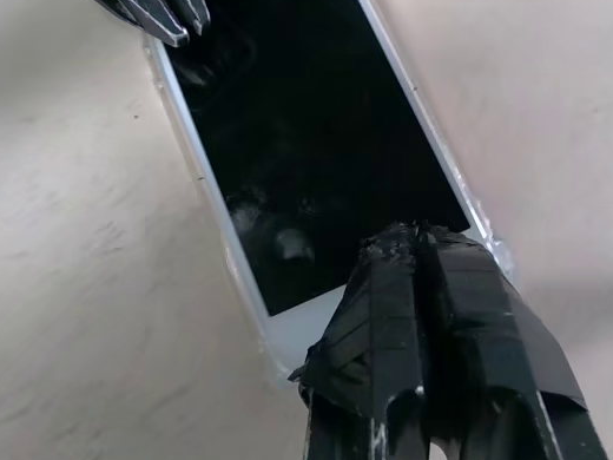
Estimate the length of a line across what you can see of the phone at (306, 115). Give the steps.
Physical span ≈ 5.5 cm
Edges: (194, 173), (402, 66)
Apparent span = √((402 - 194)² + (173 - 66)²) = 234 px
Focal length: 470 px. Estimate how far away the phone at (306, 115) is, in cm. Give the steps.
Distance = focal length × physical span / apparent span = 470 × 5.5 / 234 = 11.0 cm
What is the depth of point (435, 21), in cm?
11.5
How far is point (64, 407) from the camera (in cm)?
9.4
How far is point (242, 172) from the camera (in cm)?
10.3
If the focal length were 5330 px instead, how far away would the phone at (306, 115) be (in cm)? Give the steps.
Distance = focal length × physical span / apparent span = 5330 × 5.5 / 234 = 125.3 cm
